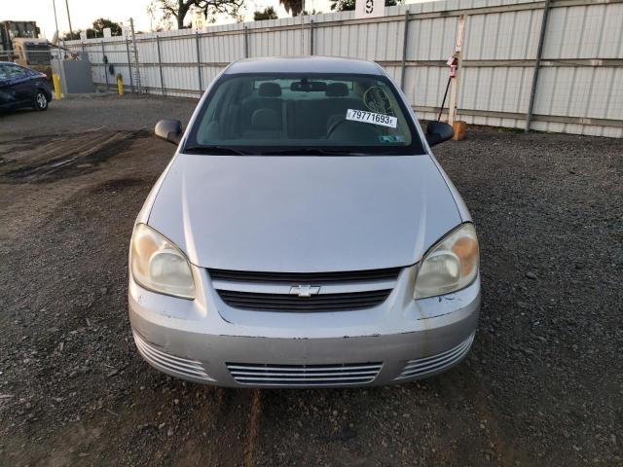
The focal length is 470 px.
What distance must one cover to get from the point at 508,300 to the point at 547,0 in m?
8.12

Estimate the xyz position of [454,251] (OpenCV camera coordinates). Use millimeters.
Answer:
(638, 81, 2100)

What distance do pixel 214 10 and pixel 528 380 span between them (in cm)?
4024

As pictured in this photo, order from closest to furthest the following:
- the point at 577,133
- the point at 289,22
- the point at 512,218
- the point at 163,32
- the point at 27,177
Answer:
1. the point at 512,218
2. the point at 27,177
3. the point at 577,133
4. the point at 289,22
5. the point at 163,32

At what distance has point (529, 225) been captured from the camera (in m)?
4.76

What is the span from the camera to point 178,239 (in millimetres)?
2059

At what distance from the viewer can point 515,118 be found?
392 inches

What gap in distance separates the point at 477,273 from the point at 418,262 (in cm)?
37

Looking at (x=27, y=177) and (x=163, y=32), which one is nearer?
(x=27, y=177)

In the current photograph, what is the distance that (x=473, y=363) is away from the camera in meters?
2.66

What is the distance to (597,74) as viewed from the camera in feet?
28.3

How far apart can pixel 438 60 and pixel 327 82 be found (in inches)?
345

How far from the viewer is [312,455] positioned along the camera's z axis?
2.04m

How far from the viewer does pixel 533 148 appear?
8.27m

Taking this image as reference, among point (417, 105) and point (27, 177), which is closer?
point (27, 177)

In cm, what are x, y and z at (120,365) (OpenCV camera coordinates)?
(-107, 74, 263)

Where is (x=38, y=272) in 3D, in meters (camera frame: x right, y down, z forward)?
(-2.20, 0.32, 3.78)

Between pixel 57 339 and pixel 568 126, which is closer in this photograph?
pixel 57 339

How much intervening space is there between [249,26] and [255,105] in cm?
1466

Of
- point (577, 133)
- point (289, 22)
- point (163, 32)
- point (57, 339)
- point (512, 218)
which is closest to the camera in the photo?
point (57, 339)

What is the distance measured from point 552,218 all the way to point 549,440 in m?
3.36

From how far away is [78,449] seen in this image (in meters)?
2.07

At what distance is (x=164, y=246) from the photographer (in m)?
2.07
